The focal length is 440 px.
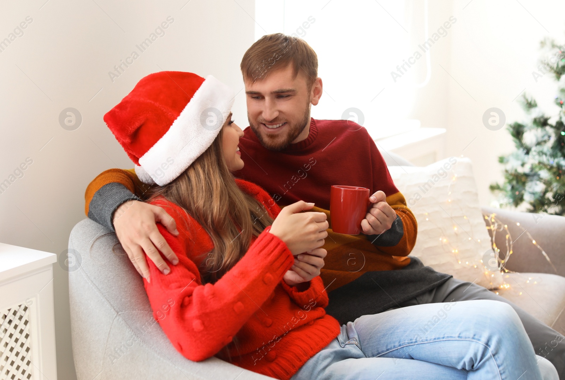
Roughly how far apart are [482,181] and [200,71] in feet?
10.0

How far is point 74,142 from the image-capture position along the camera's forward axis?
120 cm

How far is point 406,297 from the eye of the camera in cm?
132

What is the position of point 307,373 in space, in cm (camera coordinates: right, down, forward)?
(5, 38, 90)

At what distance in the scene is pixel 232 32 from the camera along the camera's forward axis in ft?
5.63

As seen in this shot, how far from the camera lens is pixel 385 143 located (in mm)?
2754

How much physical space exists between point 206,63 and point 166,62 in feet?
0.66

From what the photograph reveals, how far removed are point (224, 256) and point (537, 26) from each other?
3553 millimetres

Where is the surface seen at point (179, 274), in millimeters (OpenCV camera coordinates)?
(-192, 158, 829)

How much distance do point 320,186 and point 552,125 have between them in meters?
2.08

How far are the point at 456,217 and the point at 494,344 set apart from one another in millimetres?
895

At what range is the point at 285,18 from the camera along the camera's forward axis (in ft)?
6.72

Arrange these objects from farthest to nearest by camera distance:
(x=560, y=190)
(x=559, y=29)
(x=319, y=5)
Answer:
(x=559, y=29) > (x=560, y=190) > (x=319, y=5)

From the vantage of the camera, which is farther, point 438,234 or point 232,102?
point 438,234

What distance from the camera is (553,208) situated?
9.45 feet

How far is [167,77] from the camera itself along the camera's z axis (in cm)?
104

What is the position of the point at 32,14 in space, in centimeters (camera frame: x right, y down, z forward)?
(-59, -42, 105)

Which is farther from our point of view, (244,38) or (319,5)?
(319,5)

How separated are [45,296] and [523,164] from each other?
2.88 metres

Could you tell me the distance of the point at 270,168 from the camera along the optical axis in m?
1.41

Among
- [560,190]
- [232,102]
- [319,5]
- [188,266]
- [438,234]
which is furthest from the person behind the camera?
[560,190]

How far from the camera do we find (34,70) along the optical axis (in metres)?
1.08

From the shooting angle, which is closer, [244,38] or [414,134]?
[244,38]
